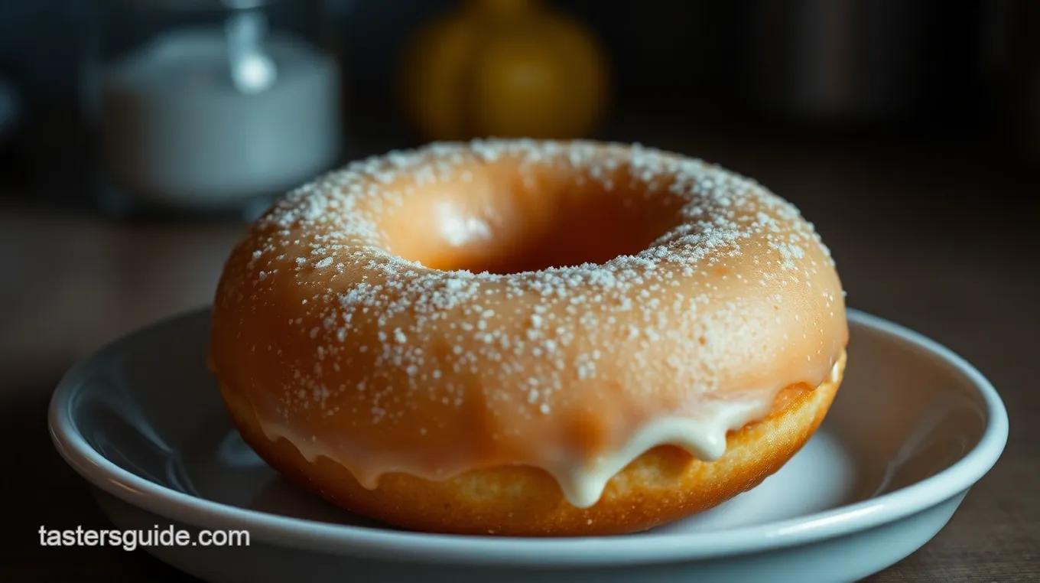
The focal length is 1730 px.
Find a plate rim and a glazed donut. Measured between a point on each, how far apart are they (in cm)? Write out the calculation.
Plate rim: at (528, 547), depth ≈ 24.4 cm
Glazed donut: at (526, 337), depth ≈ 26.5 cm
Gap in the image plane ≈ 2.9 cm
Depth gap = 26.5 - 24.4 = 2.1 cm
Straight-line distance = √(gap in the image plane² + depth gap²) = √(2.9² + 2.1²) = 3.6 cm
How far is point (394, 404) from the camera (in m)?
0.264
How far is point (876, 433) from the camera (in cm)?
32.0
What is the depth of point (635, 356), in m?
0.264
